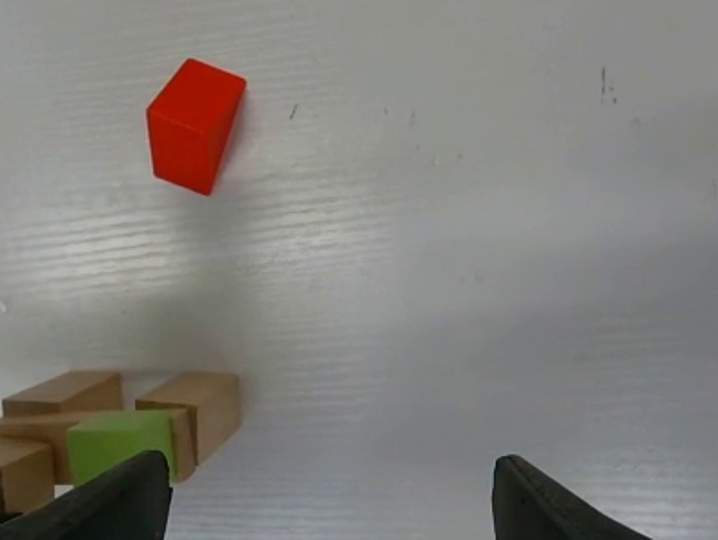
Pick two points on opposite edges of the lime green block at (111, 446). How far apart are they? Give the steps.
True size ≈ 3.3 cm
Edges: (67, 449), (171, 443)
Apparent size = √((171 - 67)² + (449 - 443)²) = 104 px
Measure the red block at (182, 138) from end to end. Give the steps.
True size ≈ 4.7 cm
Edges: (169, 180), (207, 64)
Apparent size = √((207 - 169)² + (180 - 64)²) = 122 px
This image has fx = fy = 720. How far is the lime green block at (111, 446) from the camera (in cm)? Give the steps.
Distance = focal length · true size / apparent size = 720 · 3.3 / 104 = 22.8 cm
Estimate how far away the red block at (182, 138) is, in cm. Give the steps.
Distance = focal length · true size / apparent size = 720 · 4.7 / 122 = 27.7 cm
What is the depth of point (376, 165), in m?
0.278
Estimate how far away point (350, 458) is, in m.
0.308
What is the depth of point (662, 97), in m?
0.257
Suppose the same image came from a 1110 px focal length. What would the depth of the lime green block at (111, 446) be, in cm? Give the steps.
Distance = focal length · true size / apparent size = 1110 · 3.3 / 104 = 35.2 cm
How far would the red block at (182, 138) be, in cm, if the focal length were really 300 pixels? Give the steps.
Distance = focal length · true size / apparent size = 300 · 4.7 / 122 = 11.6 cm
